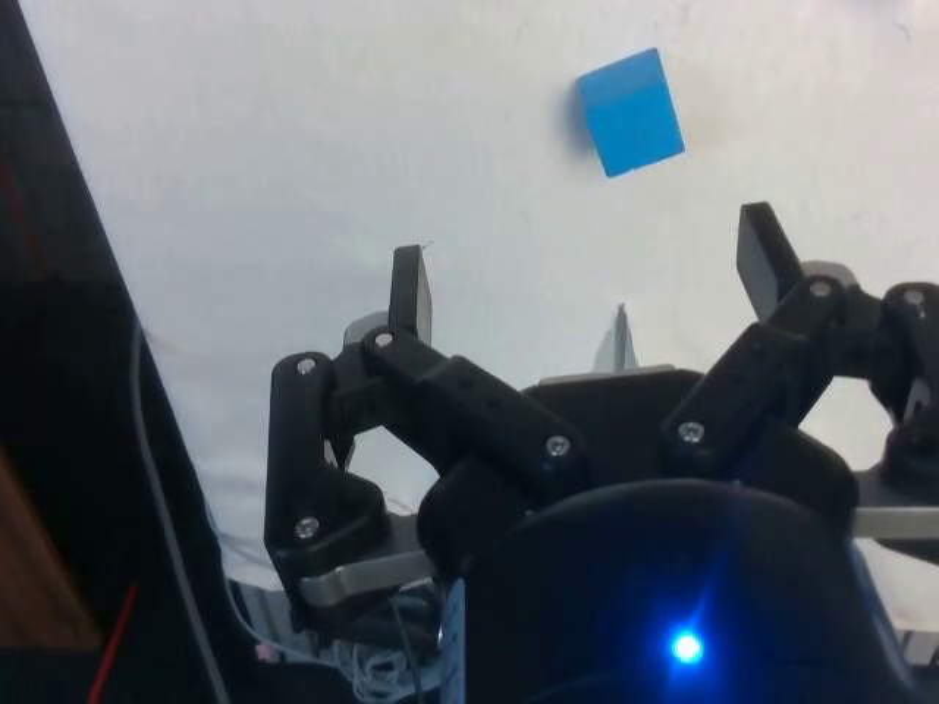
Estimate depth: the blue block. 53 centimeters
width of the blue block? 5 centimeters
